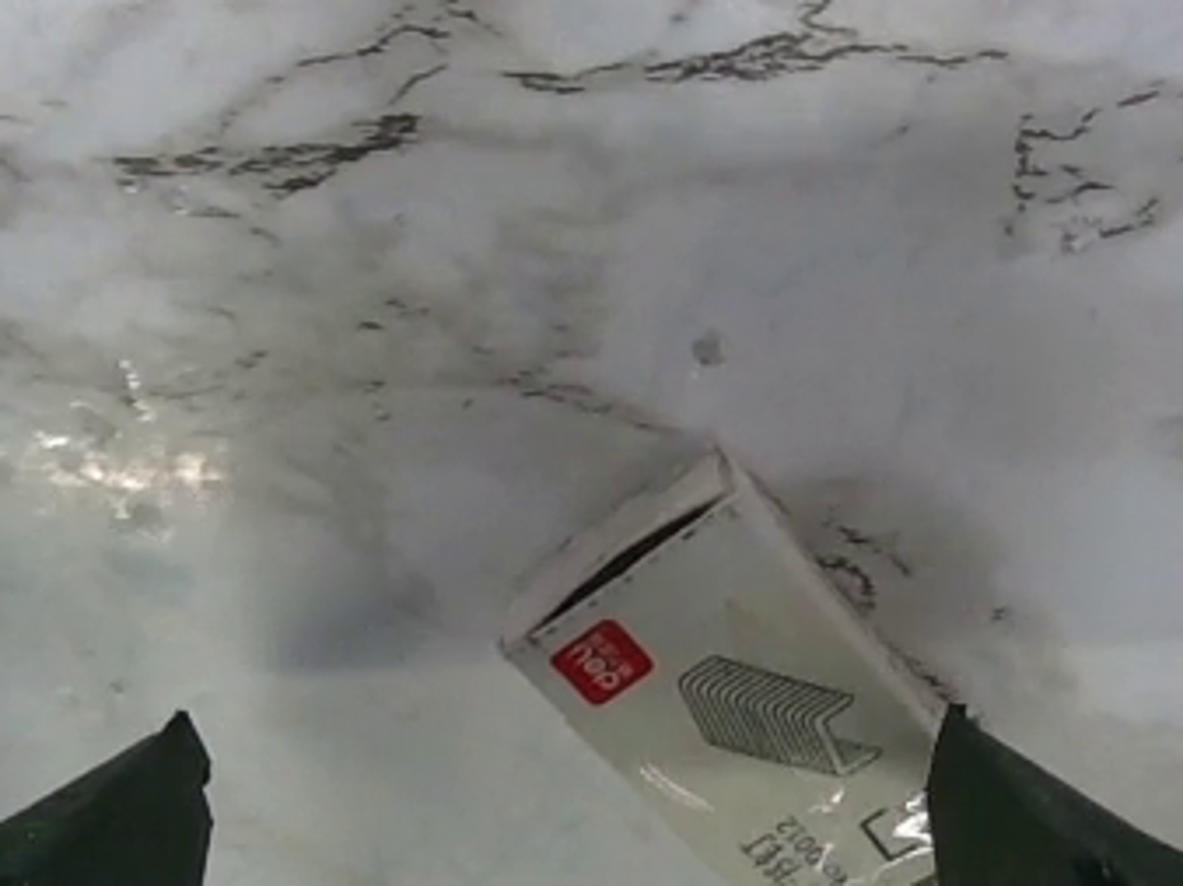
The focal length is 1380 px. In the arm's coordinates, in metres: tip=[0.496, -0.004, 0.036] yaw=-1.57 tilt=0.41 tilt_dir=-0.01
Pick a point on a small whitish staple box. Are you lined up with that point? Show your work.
Small whitish staple box: at (736, 705)
Spot straight below the gripper: (566, 741)
Gap right in the picture ≈ 0.019 m
Gap up in the picture ≈ 0.005 m
Picture right, in the arm's axes = (cos(yaw), sin(yaw)) = (cos(-1.57), sin(-1.57)) = (0.001, -1.000)
Picture up, in the arm's axes = (-sin(yaw), cos(yaw)) = (1.000, 0.001)
Move = gap right × picture right + gap up × picture up = 0.019 × (0.001, -1.000) + 0.005 × (1.000, 0.001) = (0.005, -0.019) m
Target = tip + move = (0.496, -0.004) + (0.005, -0.019) = (0.501, -0.023) m
Distance to move = √(0.005² + (-0.019)²) = 0.01965 m
Lined up (within 0.02 m)? 0.01965 < 0.02, so yes
